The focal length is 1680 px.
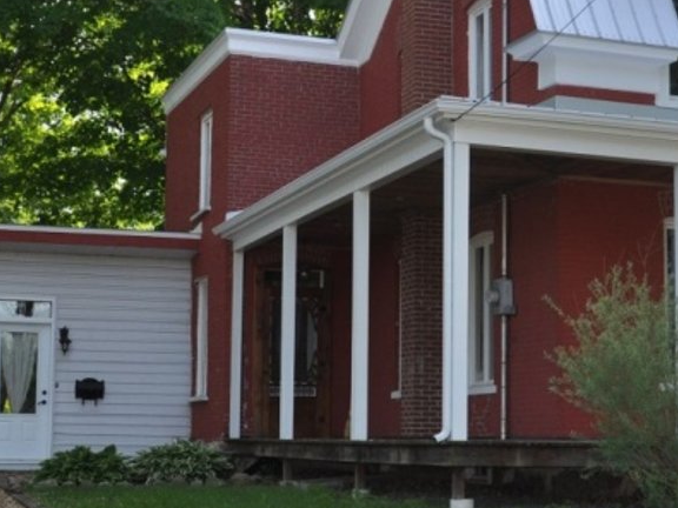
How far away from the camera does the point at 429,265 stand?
718 inches

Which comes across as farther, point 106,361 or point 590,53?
point 106,361

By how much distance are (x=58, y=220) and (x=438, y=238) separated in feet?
58.8

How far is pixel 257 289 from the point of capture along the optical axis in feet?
70.1

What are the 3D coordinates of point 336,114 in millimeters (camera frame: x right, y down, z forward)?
(-32, -1807, 21821)

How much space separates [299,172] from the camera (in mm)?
21771

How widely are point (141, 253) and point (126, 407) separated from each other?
2049 mm

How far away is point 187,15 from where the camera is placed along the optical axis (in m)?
26.1

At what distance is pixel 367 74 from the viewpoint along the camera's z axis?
71.0 feet

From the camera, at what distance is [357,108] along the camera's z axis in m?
21.8

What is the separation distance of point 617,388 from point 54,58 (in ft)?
71.2

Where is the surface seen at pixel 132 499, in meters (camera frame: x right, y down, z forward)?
(-1.98, 2.37, 16.36)

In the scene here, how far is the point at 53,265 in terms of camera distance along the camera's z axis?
73.0 feet

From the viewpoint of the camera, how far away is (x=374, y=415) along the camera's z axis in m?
20.2

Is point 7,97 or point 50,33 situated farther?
point 7,97

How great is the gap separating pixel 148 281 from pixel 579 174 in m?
8.42

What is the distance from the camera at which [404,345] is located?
18349 millimetres

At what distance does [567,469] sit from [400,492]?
2.82 metres

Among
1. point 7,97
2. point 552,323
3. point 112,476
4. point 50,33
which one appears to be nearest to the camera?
point 552,323

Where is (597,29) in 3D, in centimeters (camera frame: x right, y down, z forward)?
(249, -216, 1607)

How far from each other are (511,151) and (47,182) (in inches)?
766

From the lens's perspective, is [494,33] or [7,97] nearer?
[494,33]

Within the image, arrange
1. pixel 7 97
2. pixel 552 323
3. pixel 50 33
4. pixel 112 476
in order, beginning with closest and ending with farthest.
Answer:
pixel 552 323 → pixel 112 476 → pixel 50 33 → pixel 7 97
